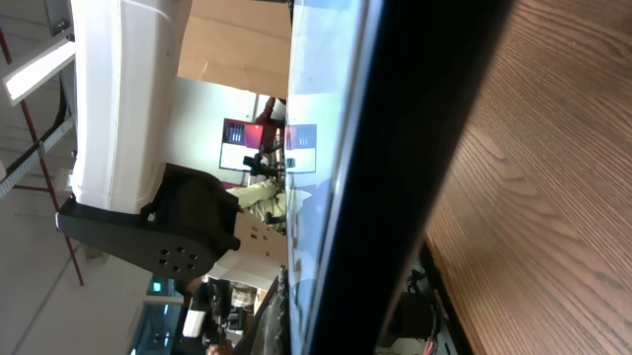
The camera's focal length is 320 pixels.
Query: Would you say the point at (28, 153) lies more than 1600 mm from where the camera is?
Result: Yes.
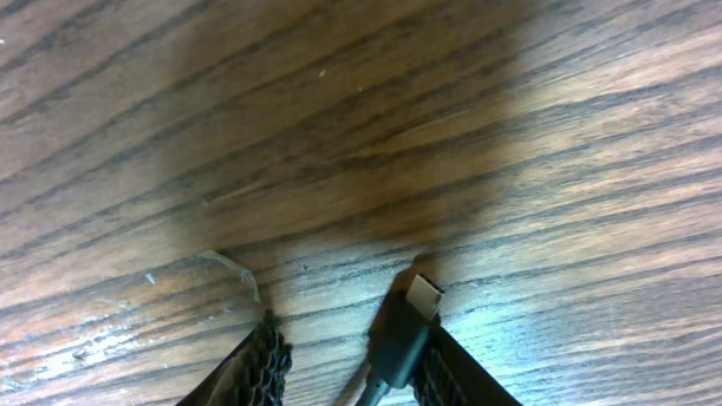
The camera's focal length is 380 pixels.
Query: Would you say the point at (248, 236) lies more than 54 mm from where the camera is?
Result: Yes.
